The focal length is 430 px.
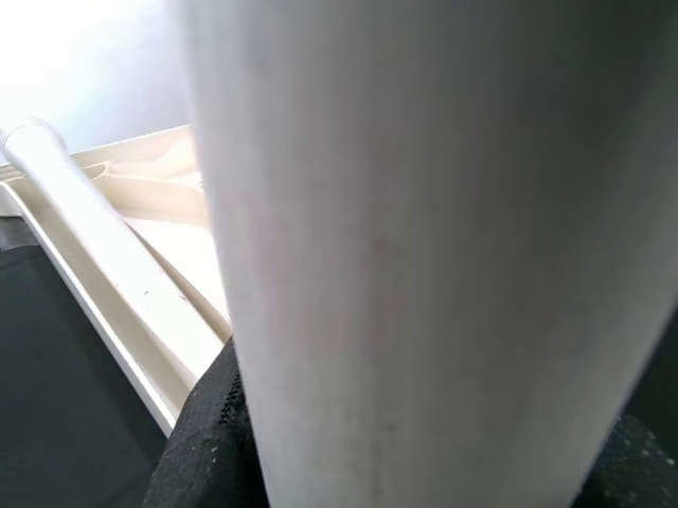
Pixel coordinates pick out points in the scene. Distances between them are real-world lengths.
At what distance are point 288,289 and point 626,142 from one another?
39 mm

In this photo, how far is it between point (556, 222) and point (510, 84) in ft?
0.050

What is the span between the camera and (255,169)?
4.8 cm

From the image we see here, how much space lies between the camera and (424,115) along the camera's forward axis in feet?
0.132

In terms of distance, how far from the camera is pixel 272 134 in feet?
0.147

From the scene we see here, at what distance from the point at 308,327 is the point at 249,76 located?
29 millimetres

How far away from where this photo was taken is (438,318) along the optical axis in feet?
0.158

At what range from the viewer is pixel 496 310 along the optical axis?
0.158ft

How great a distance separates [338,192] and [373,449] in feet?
0.116

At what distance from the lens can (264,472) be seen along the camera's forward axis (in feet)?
0.210

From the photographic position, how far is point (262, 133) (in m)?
0.045

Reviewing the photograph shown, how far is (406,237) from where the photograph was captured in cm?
4.5

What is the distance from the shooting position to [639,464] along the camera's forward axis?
6.2 centimetres

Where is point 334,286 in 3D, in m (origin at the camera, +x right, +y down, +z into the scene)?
(-0.001, 0.004, 0.049)

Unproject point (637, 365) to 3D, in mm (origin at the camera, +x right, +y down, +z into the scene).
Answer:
(42, 16, 61)

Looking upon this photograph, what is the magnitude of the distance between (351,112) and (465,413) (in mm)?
39

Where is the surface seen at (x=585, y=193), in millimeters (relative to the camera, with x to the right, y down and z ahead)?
(25, -6, 44)
